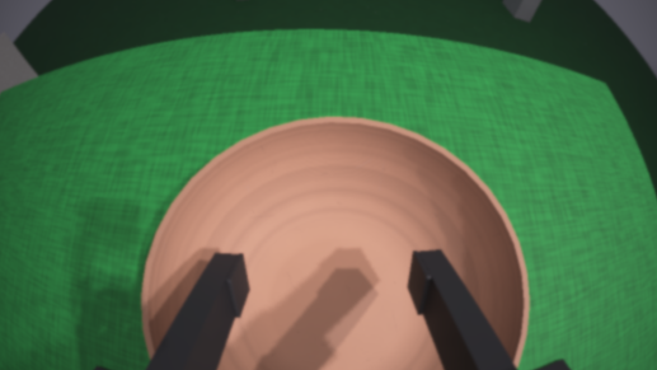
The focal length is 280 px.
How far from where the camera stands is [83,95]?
0.18m

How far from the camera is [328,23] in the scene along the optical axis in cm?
132.9

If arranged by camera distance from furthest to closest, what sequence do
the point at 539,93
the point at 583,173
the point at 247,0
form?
the point at 247,0
the point at 539,93
the point at 583,173

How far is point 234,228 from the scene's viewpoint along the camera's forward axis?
12.4 cm

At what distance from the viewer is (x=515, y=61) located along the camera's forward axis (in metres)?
0.20

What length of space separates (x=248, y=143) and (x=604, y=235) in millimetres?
249

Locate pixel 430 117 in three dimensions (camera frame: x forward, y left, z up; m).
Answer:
(0.171, -0.066, 0.044)

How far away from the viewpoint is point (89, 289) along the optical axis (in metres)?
0.12

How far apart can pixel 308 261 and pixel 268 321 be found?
34 millimetres

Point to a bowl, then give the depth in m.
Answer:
[336, 261], 0.129 m

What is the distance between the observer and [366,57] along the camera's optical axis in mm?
193

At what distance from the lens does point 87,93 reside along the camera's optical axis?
7.15 inches

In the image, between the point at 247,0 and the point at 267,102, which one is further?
the point at 247,0

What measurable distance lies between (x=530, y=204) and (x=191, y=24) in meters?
1.82

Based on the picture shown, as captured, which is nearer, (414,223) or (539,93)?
(414,223)

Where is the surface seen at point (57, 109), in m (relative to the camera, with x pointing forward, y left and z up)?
(0.175, 0.264, 0.069)

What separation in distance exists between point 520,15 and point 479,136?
2.29 meters

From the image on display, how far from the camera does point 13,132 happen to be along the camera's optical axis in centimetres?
16.5
